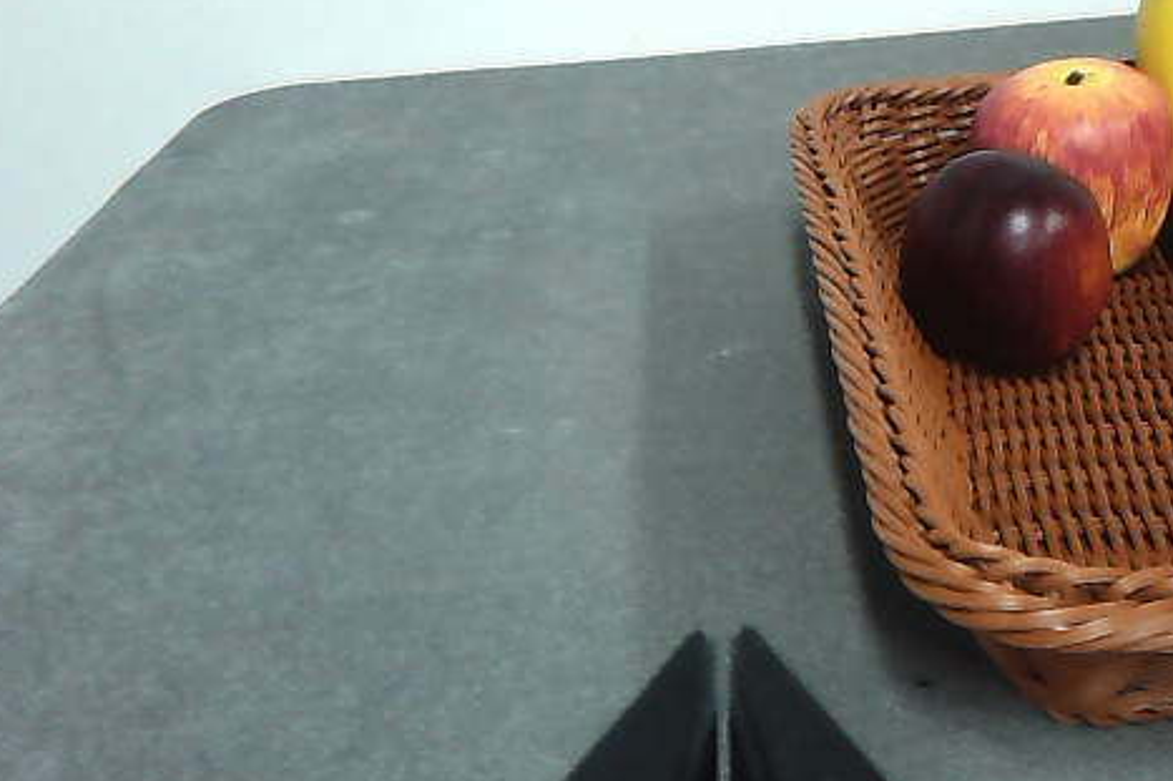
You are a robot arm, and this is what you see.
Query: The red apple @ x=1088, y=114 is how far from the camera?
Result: 365 mm
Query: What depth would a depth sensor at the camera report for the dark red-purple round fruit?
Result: 328 mm
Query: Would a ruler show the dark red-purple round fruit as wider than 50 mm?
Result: yes
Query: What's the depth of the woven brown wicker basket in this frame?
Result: 295 mm
